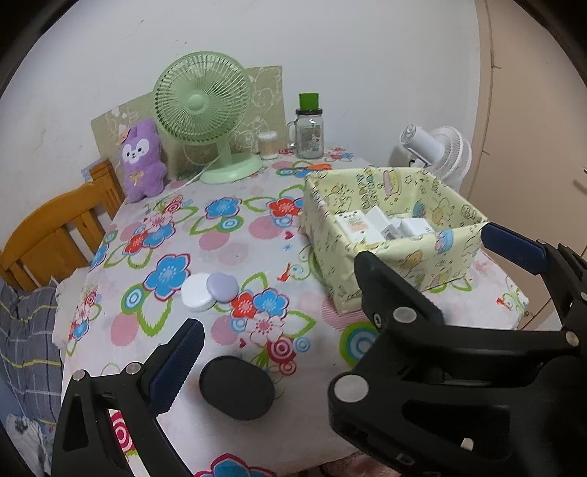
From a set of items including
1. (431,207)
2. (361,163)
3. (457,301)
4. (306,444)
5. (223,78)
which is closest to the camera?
(306,444)

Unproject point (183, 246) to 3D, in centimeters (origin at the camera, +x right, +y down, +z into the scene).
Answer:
(-18.7, -1.6, 34.1)

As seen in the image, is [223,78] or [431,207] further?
[223,78]

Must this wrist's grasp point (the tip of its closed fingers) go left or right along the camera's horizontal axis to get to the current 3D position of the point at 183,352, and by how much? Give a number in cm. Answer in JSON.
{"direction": "left", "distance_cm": 4.9}

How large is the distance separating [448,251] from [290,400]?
0.681 feet

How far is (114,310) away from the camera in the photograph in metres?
0.249

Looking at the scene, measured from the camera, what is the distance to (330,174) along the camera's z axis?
0.911 feet

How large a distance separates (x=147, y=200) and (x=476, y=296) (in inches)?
28.67

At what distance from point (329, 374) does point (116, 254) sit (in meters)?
0.433

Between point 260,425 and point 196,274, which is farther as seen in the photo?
point 196,274

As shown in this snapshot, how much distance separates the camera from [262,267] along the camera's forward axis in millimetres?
297

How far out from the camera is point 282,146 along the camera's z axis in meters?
0.662

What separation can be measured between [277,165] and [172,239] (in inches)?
13.14

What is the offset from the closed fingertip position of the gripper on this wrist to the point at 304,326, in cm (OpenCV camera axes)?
(0.9, 3.9, 10.2)

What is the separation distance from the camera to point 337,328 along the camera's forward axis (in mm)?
227

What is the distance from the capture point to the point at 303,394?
178mm

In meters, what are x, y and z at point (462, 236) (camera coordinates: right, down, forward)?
(0.168, -0.020, 0.182)

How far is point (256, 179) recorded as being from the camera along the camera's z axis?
0.502 meters

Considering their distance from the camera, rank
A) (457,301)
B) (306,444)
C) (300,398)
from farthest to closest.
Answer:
(457,301) > (300,398) > (306,444)

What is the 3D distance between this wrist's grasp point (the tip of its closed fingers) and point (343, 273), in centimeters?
7.4

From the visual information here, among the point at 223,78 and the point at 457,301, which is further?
the point at 223,78

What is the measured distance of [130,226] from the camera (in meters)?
0.408

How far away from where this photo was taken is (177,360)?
0.256 feet

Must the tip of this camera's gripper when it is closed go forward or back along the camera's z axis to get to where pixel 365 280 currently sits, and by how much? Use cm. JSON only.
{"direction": "back", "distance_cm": 3.8}

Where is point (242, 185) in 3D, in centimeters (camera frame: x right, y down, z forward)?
(-12.1, -16.2, 48.6)

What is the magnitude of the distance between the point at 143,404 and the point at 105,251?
18.57 inches

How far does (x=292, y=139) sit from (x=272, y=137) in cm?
11.6
